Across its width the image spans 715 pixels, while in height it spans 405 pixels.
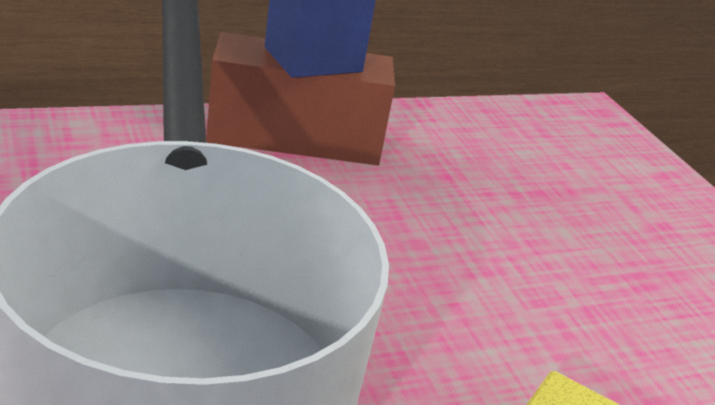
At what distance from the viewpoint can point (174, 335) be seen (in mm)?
480

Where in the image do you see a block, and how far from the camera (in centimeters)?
[297,105], 63.8 centimeters

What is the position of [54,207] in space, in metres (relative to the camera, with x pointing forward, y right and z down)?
(0.437, -0.143, 0.003)

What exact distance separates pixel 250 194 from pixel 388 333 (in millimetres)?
111

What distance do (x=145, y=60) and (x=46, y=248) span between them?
1871 mm

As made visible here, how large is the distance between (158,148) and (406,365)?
0.568 feet

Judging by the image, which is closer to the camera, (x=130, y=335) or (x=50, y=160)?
(x=130, y=335)

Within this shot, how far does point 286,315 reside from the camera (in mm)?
504

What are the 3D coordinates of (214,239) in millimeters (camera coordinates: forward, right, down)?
(496, -76, 20)

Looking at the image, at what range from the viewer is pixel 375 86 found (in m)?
0.631

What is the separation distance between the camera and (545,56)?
2.660 m

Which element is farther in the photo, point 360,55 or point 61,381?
point 360,55

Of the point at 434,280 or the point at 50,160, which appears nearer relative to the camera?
the point at 434,280

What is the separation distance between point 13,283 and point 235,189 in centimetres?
11.9

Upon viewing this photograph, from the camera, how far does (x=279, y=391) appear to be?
0.346 m

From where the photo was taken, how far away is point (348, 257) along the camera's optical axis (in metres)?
0.452

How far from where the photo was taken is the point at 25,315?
441mm

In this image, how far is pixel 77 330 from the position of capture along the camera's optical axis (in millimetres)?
472
